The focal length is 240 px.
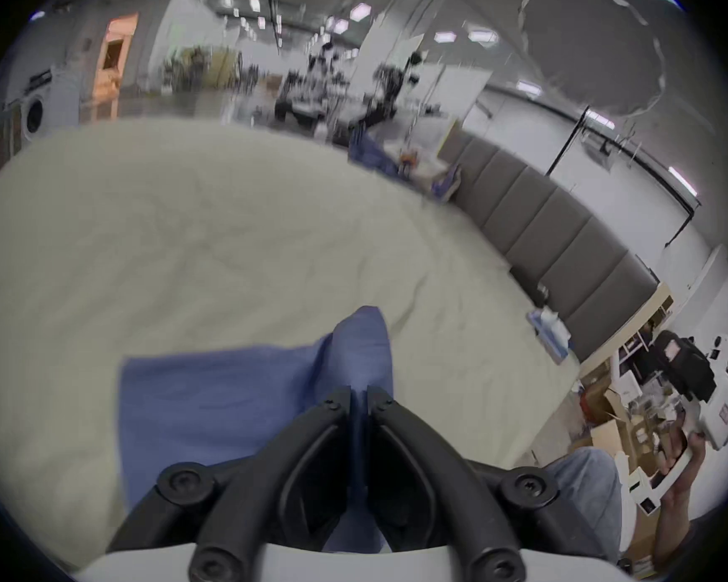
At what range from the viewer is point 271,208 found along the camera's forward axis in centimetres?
49.6

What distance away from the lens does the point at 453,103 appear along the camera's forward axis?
230.5cm

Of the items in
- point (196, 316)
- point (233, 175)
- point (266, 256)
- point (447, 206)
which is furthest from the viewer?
point (447, 206)

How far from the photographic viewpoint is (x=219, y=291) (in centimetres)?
27.7

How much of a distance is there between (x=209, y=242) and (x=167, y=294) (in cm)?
13.3

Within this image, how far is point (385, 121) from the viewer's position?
2.17 m

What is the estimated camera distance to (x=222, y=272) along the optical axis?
0.988 feet

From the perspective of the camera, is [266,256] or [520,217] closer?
[266,256]

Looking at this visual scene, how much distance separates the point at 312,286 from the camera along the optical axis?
14.27 inches

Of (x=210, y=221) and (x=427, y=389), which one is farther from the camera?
(x=210, y=221)

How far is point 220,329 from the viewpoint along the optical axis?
0.786 ft

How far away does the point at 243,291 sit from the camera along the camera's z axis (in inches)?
11.65

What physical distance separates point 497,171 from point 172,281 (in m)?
1.12

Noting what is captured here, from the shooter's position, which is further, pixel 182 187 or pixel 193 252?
pixel 182 187

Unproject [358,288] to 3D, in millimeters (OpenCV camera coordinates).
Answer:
(-9, -5, 406)

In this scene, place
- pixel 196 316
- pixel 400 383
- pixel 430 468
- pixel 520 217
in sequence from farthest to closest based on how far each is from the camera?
pixel 520 217 > pixel 400 383 > pixel 196 316 > pixel 430 468

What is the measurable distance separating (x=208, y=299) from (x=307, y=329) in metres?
0.13

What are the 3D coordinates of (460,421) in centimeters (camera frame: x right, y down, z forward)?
(13.1, 17.7, 27.6)

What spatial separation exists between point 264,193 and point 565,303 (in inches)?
38.18

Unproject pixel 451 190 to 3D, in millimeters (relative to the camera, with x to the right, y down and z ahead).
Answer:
(408, -469, 1001)

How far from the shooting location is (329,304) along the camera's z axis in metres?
0.35

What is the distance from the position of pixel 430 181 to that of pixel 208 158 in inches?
36.71

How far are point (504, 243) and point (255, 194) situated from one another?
0.87 meters
